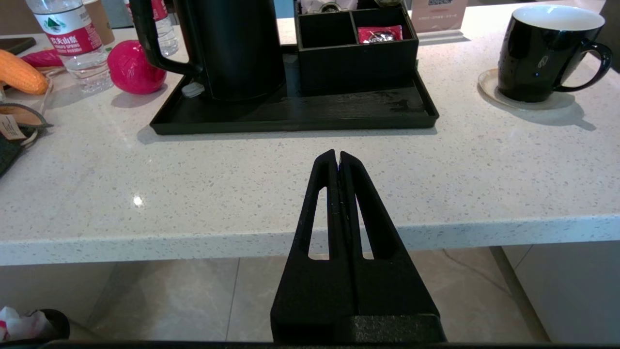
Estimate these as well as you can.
<question>Point to the black divided box.</question>
<answer>(356,45)</answer>
<question>Is distance camera to the small black cup smaller than 200 millimetres?</question>
<answer>no</answer>
<question>Give me the direct distance from the surface at (272,250) to the surface at (252,325). (in mm) No need to be exact. Spell it out.</question>
<answer>nine hundred sixty-eight millimetres</answer>
<question>is the matte black kettle closer than 540 millimetres to the camera</question>
<answer>yes</answer>
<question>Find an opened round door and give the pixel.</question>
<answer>not in frame</answer>
<question>Give the pixel coordinates of a red ball.</question>
<answer>(136,68)</answer>
